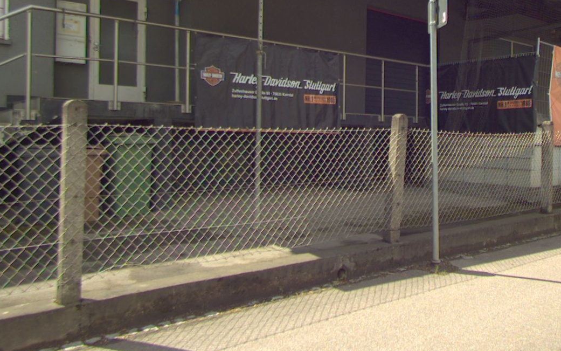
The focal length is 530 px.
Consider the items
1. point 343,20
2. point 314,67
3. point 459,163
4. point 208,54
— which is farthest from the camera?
point 343,20

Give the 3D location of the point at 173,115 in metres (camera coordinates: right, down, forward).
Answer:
(-1.49, -0.84, 7.84)

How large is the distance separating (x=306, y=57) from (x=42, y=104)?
13.2ft

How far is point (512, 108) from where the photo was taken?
360 inches

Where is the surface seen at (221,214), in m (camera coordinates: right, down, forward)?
(-0.78, 0.51, 7.60)

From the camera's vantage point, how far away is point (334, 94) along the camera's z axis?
9.42 m

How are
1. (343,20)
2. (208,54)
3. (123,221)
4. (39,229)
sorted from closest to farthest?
(39,229) → (123,221) → (208,54) → (343,20)

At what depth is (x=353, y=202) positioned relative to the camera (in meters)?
8.79

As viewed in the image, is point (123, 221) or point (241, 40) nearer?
point (123, 221)

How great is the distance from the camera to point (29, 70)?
27.2 ft

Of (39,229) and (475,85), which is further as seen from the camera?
(475,85)

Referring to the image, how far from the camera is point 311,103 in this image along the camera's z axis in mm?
9067

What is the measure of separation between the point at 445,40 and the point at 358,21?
10.4 feet

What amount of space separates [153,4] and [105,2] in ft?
5.20

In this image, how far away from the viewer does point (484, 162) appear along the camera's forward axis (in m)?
9.76

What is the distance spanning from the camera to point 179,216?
7222 millimetres

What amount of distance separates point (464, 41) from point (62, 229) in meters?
11.4

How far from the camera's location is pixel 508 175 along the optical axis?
9.32 meters

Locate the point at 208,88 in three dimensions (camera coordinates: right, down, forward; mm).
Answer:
(-1042, -1239, 8034)

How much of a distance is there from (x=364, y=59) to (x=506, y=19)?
606cm

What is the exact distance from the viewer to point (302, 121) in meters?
9.01

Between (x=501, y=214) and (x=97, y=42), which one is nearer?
(x=501, y=214)

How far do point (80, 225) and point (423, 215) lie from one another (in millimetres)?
4468
